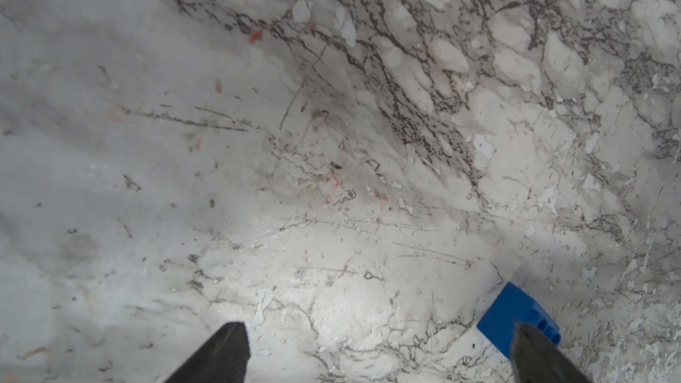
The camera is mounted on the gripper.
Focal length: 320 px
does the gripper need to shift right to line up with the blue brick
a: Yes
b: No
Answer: a
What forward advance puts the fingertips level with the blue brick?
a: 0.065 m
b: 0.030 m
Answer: a
